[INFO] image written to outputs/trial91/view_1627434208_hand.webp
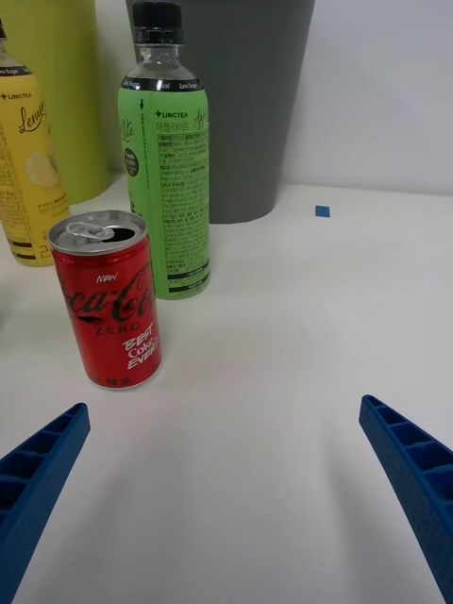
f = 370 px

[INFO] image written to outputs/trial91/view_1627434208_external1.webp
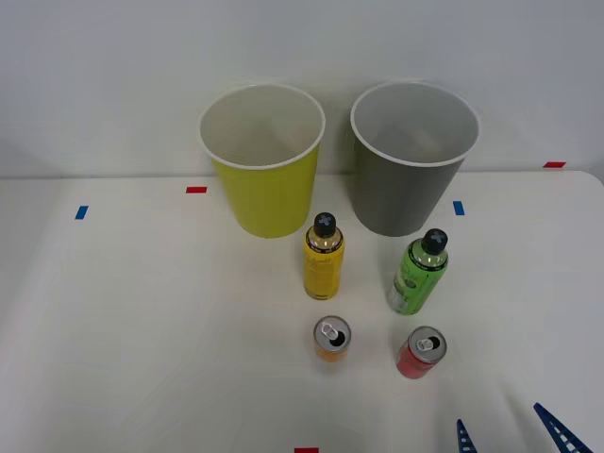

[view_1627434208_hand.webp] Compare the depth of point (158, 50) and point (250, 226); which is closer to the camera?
point (158, 50)
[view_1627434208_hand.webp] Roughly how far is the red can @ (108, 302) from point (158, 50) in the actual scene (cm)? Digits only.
16.5
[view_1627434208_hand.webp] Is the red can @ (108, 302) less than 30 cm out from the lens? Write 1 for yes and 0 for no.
1
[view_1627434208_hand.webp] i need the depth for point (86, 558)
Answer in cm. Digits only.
16.5
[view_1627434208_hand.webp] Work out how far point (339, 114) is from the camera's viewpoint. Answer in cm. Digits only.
53.2
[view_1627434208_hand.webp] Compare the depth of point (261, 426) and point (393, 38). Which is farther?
point (393, 38)
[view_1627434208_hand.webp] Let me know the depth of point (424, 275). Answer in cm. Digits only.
37.0
